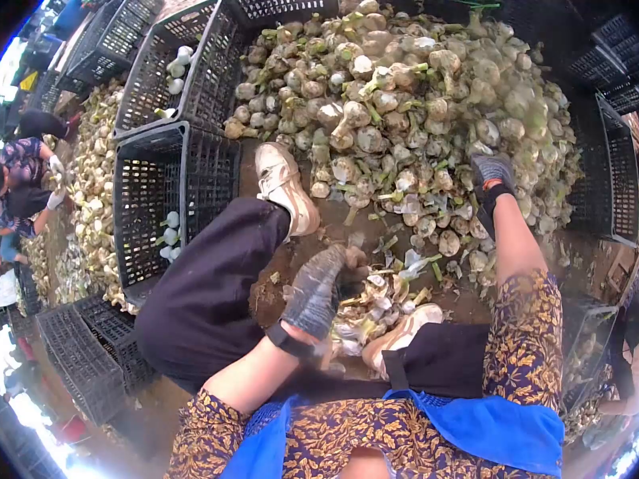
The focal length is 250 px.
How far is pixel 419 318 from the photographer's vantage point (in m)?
0.55

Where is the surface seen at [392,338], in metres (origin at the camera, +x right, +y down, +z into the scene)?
(0.177, 0.242, 0.550)

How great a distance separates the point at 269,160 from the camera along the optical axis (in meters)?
0.53

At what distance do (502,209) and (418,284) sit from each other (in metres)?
0.36

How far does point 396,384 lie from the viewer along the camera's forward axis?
1.095ft

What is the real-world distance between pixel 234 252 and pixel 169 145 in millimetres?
411

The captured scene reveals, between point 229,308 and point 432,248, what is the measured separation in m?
0.49

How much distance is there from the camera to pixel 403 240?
58.8 cm

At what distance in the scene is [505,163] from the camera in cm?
31.5

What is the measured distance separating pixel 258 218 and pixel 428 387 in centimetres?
43.0

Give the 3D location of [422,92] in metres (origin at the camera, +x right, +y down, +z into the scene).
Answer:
(0.219, -0.321, 0.430)

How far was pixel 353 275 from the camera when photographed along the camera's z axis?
0.33 meters

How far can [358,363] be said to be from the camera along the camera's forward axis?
665 millimetres

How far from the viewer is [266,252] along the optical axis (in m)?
0.45

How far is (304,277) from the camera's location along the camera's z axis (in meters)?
0.29

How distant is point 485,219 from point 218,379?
0.47 meters

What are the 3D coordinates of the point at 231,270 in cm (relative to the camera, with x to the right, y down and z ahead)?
(-13.6, 4.7, 36.2)

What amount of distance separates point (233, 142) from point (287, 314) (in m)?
0.51
